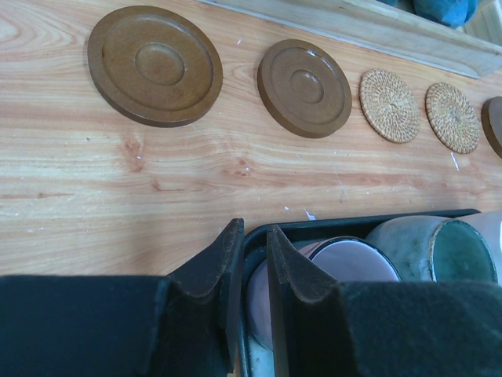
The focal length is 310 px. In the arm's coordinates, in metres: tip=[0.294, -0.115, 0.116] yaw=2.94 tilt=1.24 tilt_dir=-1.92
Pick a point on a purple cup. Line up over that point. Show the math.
Purple cup: at (345, 263)
Going straight down, the gripper lands at: (202, 254)
Gap right in the image ~ 0.089 m
Gap up in the image ~ -0.007 m
Image right, in the arm's axes = (cos(yaw), sin(yaw)) = (cos(2.94), sin(2.94)) = (-0.980, 0.200)
Image up, in the arm's axes = (-sin(yaw), cos(yaw)) = (-0.200, -0.980)
Move = gap right * image right + gap up * image up = 0.089 * (-0.980, 0.200) + (-0.007) * (-0.200, -0.980) = (-0.086, 0.025) m
New position = tip + move = (0.294, -0.115) + (-0.086, 0.025) = (0.208, -0.090) m
Length of the move = sqrt((-0.086)**2 + 0.025**2) = 0.090 m
Lined up already (within 0.02 m)? 0.090 >= 0.02, so no
